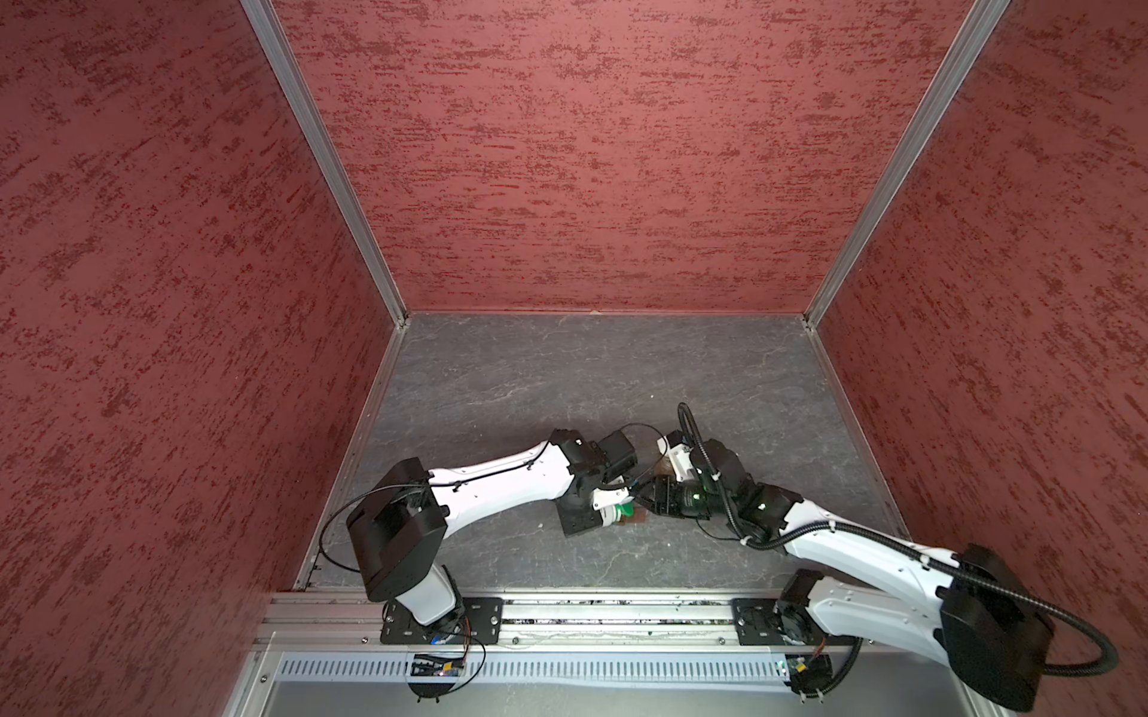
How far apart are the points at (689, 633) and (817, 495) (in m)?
0.390
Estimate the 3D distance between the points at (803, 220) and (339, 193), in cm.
107.2
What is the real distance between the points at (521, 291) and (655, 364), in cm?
42.6
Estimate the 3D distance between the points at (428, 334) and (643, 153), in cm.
73.0
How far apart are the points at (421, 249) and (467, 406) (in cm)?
42.2
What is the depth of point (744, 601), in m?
0.774
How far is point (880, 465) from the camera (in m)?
1.003
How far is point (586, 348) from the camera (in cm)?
116.8
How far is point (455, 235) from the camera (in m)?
1.068
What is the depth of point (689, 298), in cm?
122.9
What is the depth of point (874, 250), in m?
1.020
